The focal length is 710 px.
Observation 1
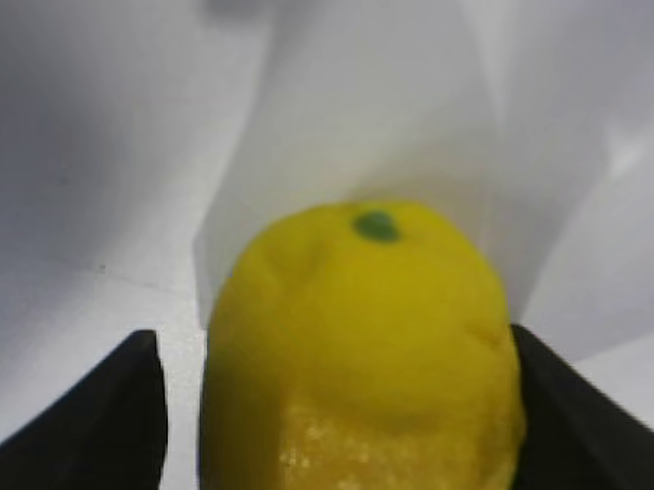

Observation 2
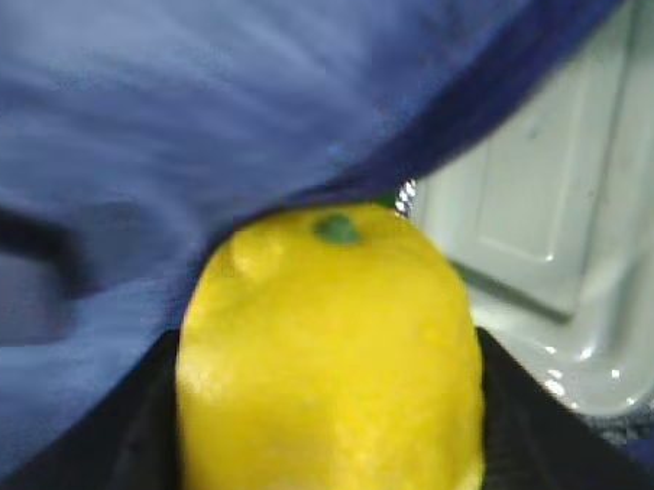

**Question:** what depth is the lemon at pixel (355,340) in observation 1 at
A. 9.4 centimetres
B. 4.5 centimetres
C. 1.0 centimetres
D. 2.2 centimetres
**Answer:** A. 9.4 centimetres

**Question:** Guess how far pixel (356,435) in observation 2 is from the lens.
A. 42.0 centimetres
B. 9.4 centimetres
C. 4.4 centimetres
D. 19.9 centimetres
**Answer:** B. 9.4 centimetres

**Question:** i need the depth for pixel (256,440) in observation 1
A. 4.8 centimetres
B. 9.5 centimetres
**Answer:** B. 9.5 centimetres

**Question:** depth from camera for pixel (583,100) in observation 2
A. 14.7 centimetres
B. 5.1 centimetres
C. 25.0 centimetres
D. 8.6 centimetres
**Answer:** C. 25.0 centimetres

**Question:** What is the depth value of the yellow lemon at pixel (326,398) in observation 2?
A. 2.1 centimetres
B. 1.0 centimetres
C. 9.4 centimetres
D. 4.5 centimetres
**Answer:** C. 9.4 centimetres

